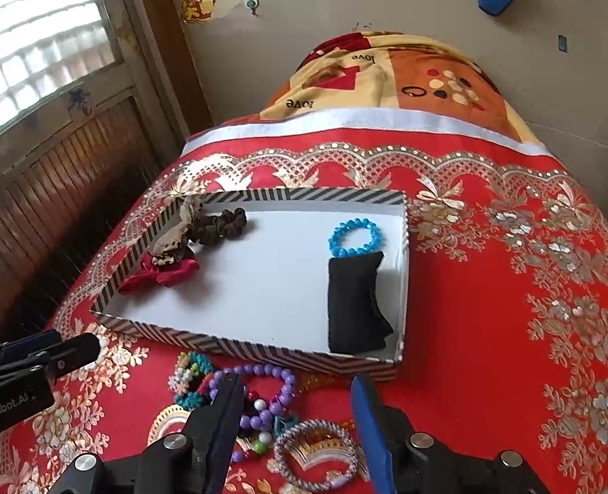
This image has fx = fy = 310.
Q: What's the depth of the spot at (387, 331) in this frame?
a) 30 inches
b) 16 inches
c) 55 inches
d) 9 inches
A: d
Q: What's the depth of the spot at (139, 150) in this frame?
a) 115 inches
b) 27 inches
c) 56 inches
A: b
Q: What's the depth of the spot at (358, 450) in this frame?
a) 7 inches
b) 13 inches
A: a
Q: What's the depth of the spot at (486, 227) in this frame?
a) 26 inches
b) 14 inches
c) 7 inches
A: b
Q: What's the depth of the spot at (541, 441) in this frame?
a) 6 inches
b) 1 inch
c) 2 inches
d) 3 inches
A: a
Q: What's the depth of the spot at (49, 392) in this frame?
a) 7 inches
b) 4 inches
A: b
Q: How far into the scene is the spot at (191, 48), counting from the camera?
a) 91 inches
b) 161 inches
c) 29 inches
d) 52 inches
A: c
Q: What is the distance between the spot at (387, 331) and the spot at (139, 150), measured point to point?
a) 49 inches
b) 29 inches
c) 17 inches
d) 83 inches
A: b
